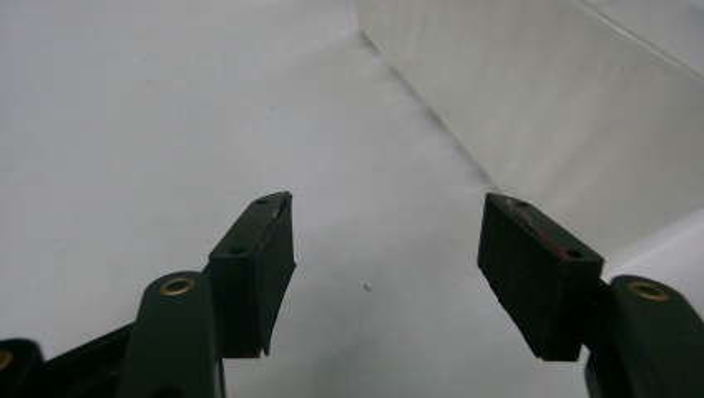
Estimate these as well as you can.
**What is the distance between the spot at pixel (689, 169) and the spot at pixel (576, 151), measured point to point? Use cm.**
3.2 centimetres.

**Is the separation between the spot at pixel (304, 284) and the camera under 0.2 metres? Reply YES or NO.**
YES.

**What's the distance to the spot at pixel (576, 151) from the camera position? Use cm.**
12.3 centimetres.

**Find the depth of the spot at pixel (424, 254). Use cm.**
16.0 centimetres.

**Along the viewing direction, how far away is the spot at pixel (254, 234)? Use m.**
0.079 metres.

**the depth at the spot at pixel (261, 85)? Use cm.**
22.3 centimetres.

